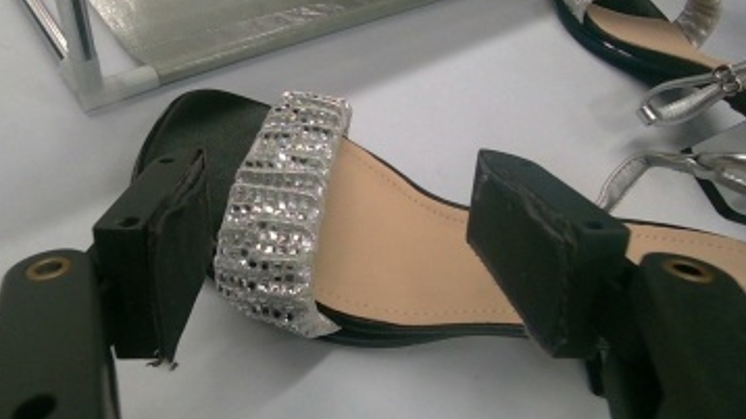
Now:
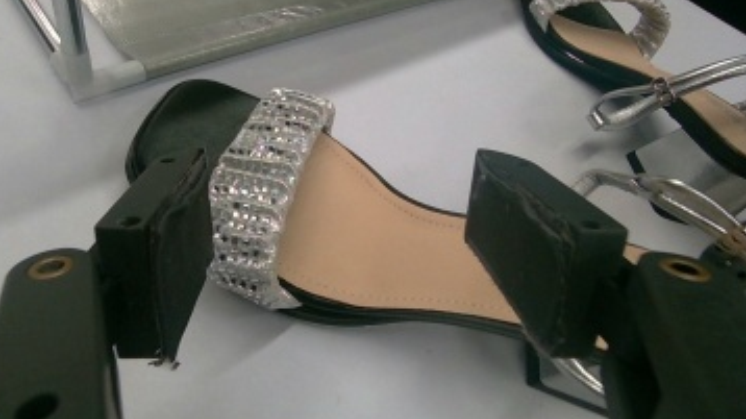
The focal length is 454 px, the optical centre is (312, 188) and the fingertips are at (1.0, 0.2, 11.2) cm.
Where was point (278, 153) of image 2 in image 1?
[300, 162]
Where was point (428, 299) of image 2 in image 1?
[482, 310]
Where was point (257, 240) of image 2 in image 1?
[290, 263]
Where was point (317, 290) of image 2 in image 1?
[357, 311]
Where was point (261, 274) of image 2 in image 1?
[297, 301]
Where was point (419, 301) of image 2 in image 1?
[473, 313]
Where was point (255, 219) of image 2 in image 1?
[284, 239]
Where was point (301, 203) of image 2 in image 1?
[331, 215]
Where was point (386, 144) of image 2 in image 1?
[417, 147]
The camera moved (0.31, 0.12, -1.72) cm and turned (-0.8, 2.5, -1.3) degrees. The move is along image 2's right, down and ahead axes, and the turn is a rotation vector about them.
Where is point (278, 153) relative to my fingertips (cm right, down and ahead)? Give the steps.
Match in image 1: (300, 162)
Lens distortion: small
With the camera's turn undone = (300, 162) rotated by (0.8, -2.5, 1.3) degrees = (281, 155)
Parallax in x = 281 − 278 = 3 px, too small to triangulate
Depth ≈ 17.6 cm
Right of the camera = (x − centre x) × depth ÷ focal length = (278 − 312) × 17.6 ÷ 454 = -1.3 cm
Down from the camera = (y − centre y) × depth ÷ focal length = (153 − 188) × 17.6 ÷ 454 = -1.4 cm
From the fingertips = (right, down, depth) − fingertips = (-1.3, -1.4, 17.6) − (1.0, 0.2, 11.2) = (-2.3, -1.6, 6.4) cm
Between the fingers? no
